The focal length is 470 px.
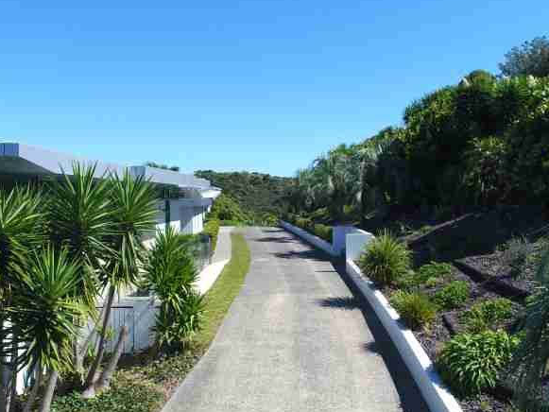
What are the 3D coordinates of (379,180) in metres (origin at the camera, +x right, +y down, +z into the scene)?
(5.77, -1.43, 25.41)

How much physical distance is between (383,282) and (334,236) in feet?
35.7

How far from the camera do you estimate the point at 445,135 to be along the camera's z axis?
22.1m

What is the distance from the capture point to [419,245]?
17.2 metres

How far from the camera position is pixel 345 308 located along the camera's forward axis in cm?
1321

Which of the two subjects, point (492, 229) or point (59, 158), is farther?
point (492, 229)

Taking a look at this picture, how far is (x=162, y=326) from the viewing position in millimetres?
9788

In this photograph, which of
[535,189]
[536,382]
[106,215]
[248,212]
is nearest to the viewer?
[536,382]

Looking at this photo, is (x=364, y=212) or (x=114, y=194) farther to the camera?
(x=364, y=212)

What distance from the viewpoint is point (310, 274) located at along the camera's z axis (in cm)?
1907

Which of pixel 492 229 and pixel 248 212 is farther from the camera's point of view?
pixel 248 212

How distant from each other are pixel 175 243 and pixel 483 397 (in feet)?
20.5

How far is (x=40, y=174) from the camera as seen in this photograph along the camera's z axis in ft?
41.4

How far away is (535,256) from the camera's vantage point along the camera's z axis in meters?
10.9

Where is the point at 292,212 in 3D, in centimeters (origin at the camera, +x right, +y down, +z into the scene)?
(196, 67, 5034)

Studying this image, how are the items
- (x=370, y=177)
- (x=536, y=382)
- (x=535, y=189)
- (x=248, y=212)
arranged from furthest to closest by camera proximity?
1. (x=248, y=212)
2. (x=370, y=177)
3. (x=535, y=189)
4. (x=536, y=382)

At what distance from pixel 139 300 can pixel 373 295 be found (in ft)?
20.4

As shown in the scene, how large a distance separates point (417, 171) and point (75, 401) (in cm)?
1933

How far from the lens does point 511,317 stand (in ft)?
28.0

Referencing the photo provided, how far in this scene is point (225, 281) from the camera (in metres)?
17.6

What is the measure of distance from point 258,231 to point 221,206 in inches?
647

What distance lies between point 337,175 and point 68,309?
22.5m

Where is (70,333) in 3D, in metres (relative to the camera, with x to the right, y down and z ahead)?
(-2.61, 1.63, 6.08)
